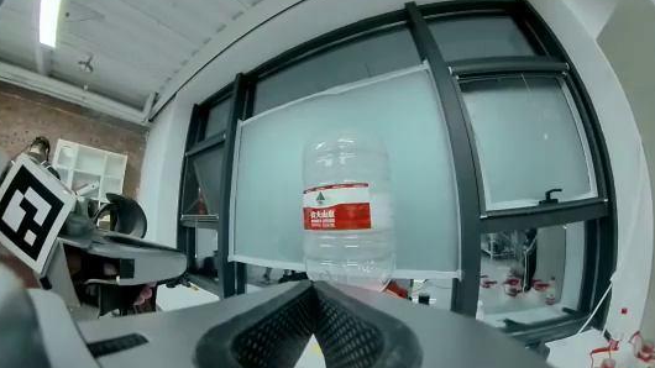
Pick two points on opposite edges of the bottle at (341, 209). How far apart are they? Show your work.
True size ≈ 20.4 cm
Opposite edges: (303, 209), (391, 209)
Size in the image = 391 - 303 = 88 px
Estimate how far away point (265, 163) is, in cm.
137.8
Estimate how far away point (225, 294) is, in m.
1.313
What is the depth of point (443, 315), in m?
0.060
